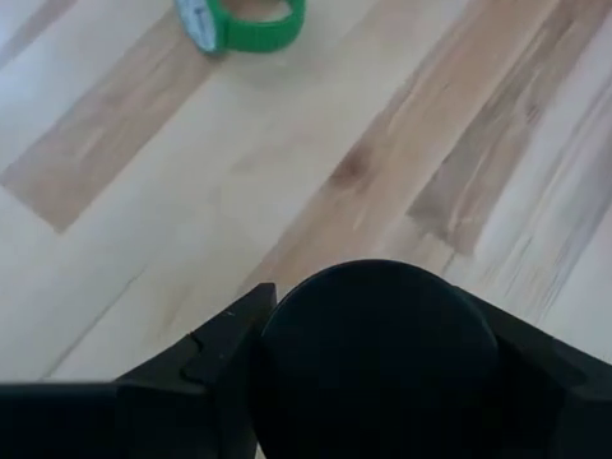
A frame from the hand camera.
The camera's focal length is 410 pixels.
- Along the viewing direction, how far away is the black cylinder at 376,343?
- 74 mm or so.
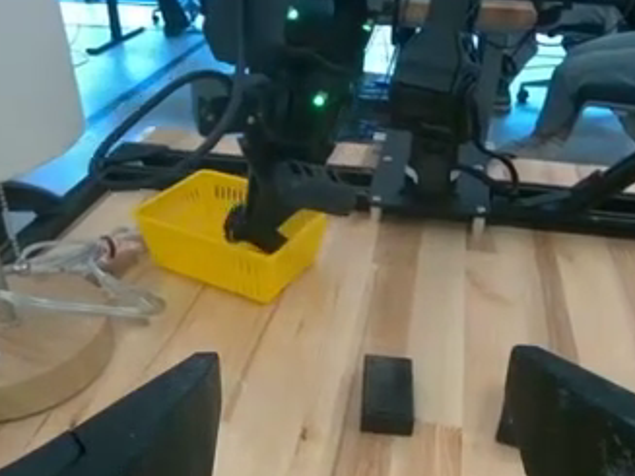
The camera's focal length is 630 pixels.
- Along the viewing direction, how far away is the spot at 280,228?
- 587 mm or so.
